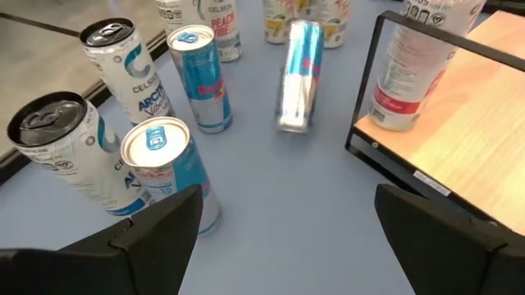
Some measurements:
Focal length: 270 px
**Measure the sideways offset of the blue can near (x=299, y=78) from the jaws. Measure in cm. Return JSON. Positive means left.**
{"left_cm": -3.3}

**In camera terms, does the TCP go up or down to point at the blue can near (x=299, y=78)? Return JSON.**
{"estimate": "up"}

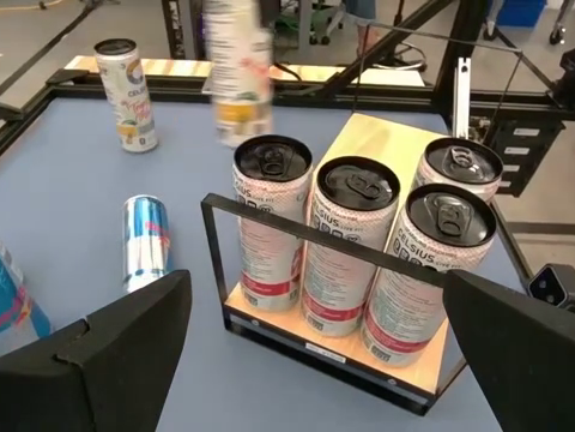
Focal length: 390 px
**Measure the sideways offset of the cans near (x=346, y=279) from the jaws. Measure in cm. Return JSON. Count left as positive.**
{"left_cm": -3.5}

